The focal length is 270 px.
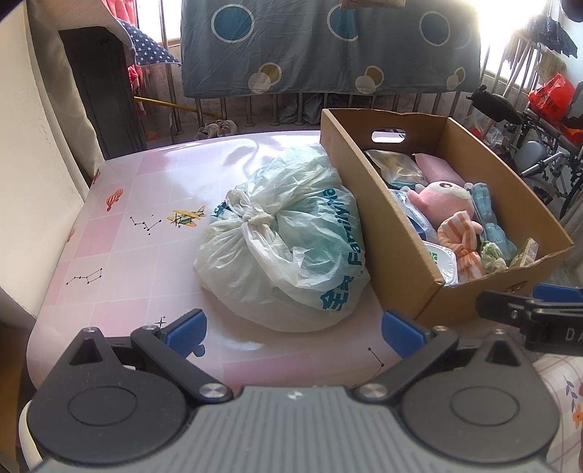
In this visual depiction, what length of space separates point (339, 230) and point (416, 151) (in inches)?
14.55

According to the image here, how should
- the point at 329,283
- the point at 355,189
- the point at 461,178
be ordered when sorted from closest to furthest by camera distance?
the point at 329,283 → the point at 355,189 → the point at 461,178

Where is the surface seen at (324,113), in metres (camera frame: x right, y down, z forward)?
(0.049, -0.221, 0.416)

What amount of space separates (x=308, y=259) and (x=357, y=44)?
4.501 ft

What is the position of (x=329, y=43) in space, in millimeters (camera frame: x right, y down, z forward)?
(171, -1033, 1099)

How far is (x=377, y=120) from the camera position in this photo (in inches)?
18.14

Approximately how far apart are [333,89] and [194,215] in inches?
49.41

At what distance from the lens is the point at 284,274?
26.0 centimetres

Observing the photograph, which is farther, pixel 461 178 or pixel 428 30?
pixel 428 30

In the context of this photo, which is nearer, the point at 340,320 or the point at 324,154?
the point at 340,320

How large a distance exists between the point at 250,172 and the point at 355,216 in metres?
0.259

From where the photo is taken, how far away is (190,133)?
4.605 feet

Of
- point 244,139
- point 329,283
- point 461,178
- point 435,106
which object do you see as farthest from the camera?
point 435,106

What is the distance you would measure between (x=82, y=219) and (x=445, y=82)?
180.7 centimetres

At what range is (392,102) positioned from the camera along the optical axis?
1.401 m

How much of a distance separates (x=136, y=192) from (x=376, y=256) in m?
0.459

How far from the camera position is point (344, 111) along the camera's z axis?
43.9cm

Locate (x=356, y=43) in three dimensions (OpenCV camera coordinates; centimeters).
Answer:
(31.4, -104.2, 109.1)

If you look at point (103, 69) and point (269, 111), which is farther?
point (269, 111)

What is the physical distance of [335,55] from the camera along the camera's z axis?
114.8cm

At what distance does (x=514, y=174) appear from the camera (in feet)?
1.100

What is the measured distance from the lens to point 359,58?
1.156 m

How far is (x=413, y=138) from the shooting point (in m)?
0.496
